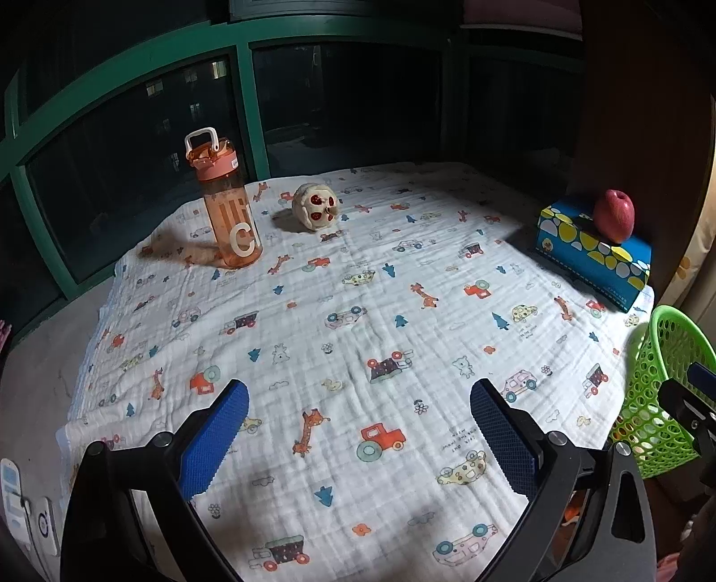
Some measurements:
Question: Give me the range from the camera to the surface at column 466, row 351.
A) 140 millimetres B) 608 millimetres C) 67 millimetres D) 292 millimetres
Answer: D

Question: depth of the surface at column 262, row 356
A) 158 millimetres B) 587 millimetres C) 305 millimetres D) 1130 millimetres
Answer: C

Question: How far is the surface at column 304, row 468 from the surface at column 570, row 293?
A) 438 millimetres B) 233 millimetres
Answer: A

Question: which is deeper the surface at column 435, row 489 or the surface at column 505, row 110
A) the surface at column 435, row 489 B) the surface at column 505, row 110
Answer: B

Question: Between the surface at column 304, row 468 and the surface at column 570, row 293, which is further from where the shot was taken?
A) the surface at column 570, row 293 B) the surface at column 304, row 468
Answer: A

